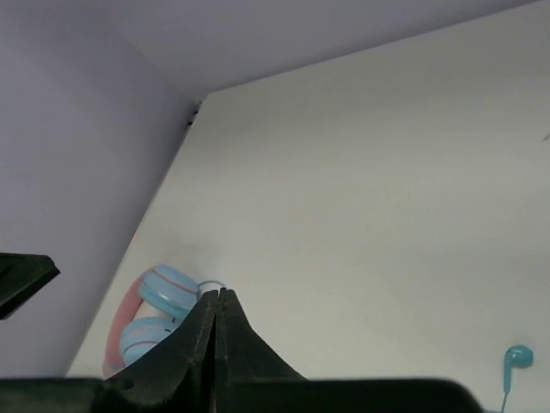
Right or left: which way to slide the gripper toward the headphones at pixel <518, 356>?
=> right
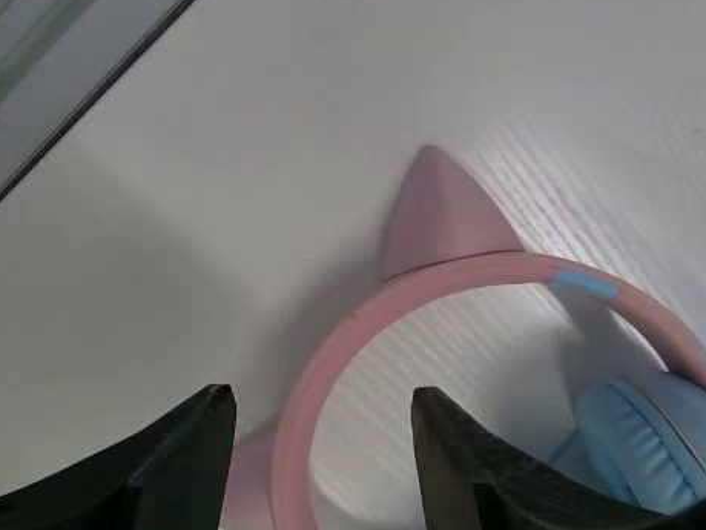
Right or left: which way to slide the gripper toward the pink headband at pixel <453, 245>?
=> right
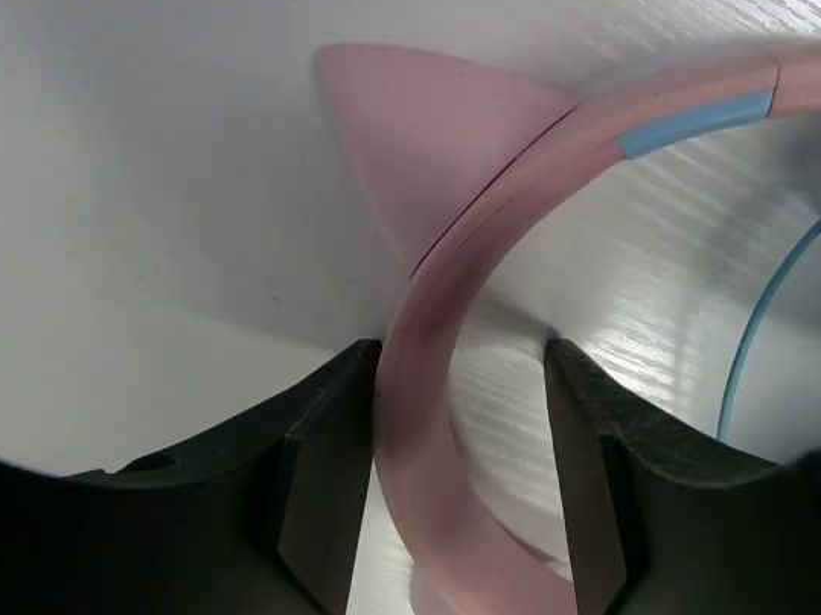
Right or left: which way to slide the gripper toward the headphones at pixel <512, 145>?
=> right
